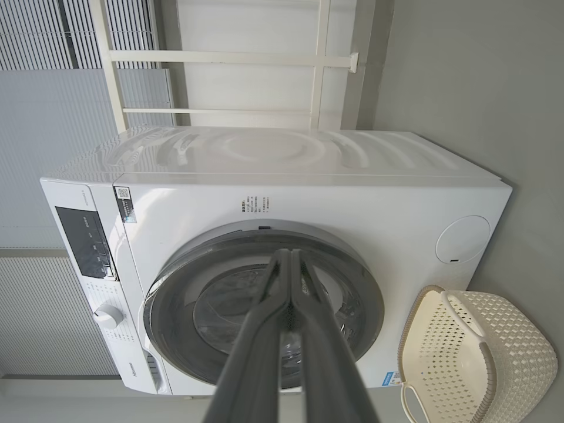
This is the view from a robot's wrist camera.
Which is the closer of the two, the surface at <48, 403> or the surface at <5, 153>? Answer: surface at <5, 153>
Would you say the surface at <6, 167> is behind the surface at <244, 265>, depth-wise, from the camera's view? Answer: Yes.
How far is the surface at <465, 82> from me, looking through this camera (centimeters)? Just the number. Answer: 62.8
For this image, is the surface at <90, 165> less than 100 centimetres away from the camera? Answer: Yes.
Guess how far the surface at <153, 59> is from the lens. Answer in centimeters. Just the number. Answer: 100.6
